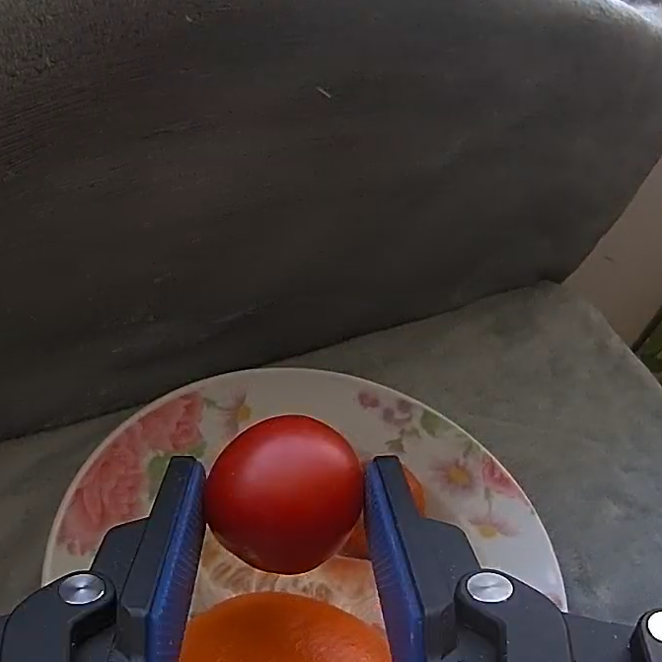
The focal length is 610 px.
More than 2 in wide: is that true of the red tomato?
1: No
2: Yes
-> 1
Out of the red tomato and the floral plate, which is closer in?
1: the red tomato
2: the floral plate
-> 1
